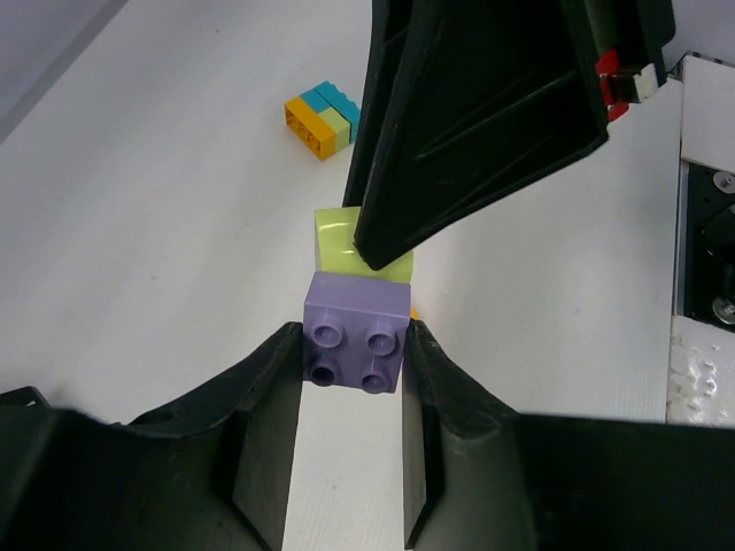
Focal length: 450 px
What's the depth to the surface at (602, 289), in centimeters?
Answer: About 44.0 cm
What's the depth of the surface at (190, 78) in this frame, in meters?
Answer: About 0.504 m
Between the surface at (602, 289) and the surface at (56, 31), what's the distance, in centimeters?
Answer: About 66.4 cm
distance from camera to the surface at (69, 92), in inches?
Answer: About 19.1 in
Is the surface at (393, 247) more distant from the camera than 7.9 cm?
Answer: Yes
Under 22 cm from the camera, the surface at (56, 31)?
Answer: No
